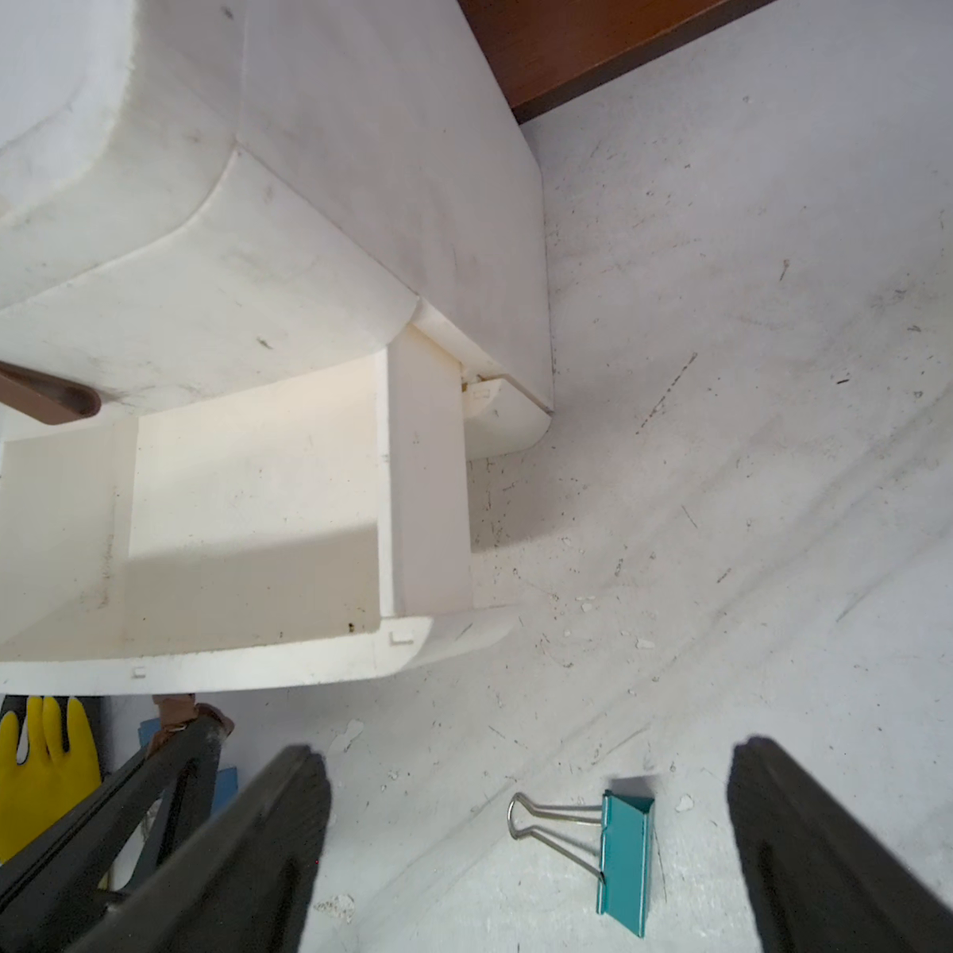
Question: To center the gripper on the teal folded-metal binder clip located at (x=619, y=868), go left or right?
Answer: Right.

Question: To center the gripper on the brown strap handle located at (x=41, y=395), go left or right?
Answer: Left.

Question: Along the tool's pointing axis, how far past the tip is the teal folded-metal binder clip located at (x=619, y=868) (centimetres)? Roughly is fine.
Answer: Approx. 9 centimetres.

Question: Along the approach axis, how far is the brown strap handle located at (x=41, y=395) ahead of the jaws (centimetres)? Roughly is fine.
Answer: Approx. 12 centimetres.

